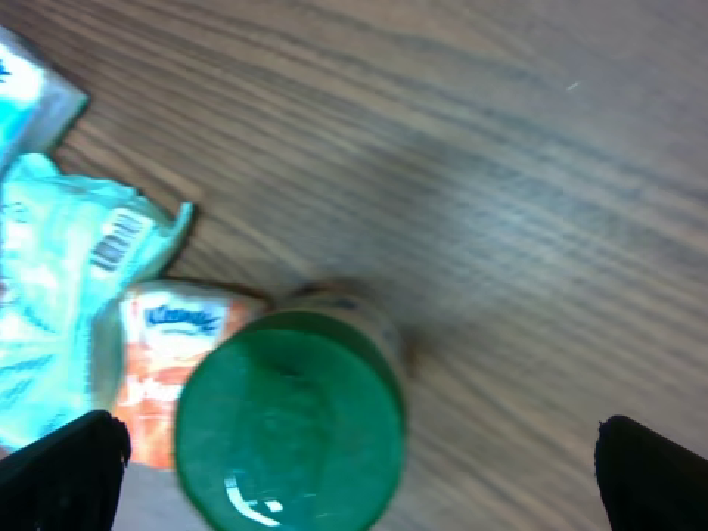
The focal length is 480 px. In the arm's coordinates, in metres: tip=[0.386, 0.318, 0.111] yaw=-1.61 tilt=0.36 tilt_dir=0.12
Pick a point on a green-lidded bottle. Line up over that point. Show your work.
Green-lidded bottle: pixel (291, 419)
Going straight down, the gripper lands at: (377, 388)
Error right in the image ≈ -0.023 m
Error up in the image ≈ -0.010 m
Image right, in the arm's axes = (cos(yaw), sin(yaw)) = (cos(-1.61), sin(-1.61)) = (-0.039, -0.999)
Image up, in the arm's axes = (-sin(yaw), cos(yaw)) = (0.999, -0.039)
Move = error right × image right + error up × image up = -0.023 × (-0.039, -0.999) + (-0.010) × (0.999, -0.039) = (-0.009, 0.023) m
New position = tip + move = (0.386, 0.318) + (-0.009, 0.023) = (0.377, 0.341) m
Distance to move = √((-0.009)² + 0.023²) = 0.025 m
Lined up before the move (within 0.02 m)? 0.025 ≥ 0.02, so no
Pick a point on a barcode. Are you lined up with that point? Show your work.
Barcode: pixel (127, 226)
Going straight down, the gripper lands at: (377, 388)
Error right in the image ≈ -0.103 m
Error up in the image ≈ 0.042 m
Image right, in the arm's axes = (cos(yaw), sin(yaw)) = (cos(-1.61), sin(-1.61)) = (-0.039, -0.999)
Image up, in the arm's axes = (-sin(yaw), cos(yaw)) = (0.999, -0.039)
Move = error right × image right + error up × image up = -0.103 × (-0.039, -0.999) + 0.042 × (0.999, -0.039) = (0.046, 0.101) m
New position = tip + move = (0.386, 0.318) + (0.046, 0.101) = (0.432, 0.419) m
Distance to move = √(0.046² + 0.101²) = 0.111 m
Lined up (within 0.02 m)? 0.111 ≥ 0.02, so no
